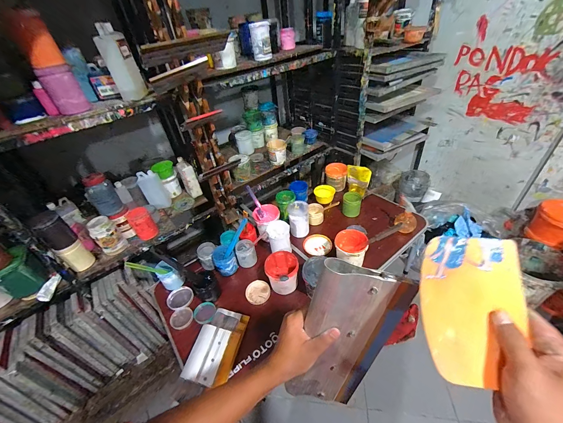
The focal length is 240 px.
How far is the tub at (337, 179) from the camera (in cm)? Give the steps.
Edges: (337, 162), (337, 191)
Physical span ~ 17.0 cm
Span in pixels = 191 - 162 = 29 px
Depth = focal length * physical span / span in pixels = 240 * 17.0 / 29 = 140.7 cm
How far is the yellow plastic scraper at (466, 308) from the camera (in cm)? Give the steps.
Edges: (473, 237), (473, 387)
Physical span ~ 15.7 cm
Span in pixels = 387 - 237 = 150 px
Depth = focal length * physical span / span in pixels = 240 * 15.7 / 150 = 25.1 cm
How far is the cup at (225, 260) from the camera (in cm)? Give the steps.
Edges: (225, 245), (225, 276)
Physical span ~ 13.2 cm
Span in pixels = 276 - 245 = 31 px
Depth = focal length * physical span / span in pixels = 240 * 13.2 / 31 = 102.2 cm
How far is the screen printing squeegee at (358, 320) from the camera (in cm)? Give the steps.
Edges: (372, 269), (329, 401)
Physical span ~ 22.7 cm
Span in pixels = sqrt((372 - 329)**2 + (401 - 269)**2) = 139 px
Depth = focal length * physical span / span in pixels = 240 * 22.7 / 139 = 39.2 cm
